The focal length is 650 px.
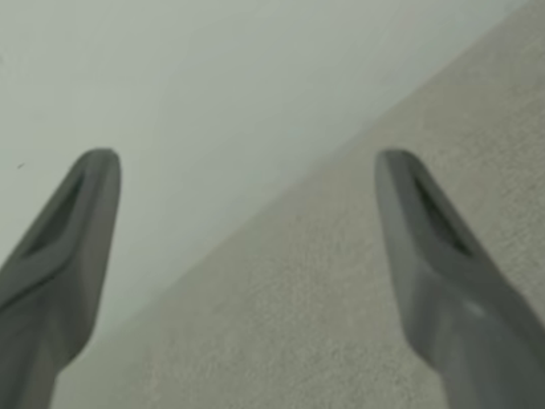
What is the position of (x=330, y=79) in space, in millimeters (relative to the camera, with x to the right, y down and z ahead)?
(58, -128, 648)

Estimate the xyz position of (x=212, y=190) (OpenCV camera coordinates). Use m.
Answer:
(-0.070, -0.018, 0.749)

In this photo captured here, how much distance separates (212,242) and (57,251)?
714 mm

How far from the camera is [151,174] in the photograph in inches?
29.19

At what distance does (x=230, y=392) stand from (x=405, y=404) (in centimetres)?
14.0

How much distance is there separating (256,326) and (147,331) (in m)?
0.185

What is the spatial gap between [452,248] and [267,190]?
0.656 m

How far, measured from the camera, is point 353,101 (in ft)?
2.172

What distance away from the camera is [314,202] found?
1.505 ft

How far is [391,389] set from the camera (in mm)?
290

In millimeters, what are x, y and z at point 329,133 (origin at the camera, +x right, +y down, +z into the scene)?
(60, -77, 687)

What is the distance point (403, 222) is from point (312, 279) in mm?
306

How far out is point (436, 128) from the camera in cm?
38.5

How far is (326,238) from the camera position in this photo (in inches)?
16.09

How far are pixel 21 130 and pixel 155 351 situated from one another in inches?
13.50

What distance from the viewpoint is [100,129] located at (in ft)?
2.322

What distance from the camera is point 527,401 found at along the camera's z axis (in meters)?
0.070

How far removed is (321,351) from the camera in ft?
1.126
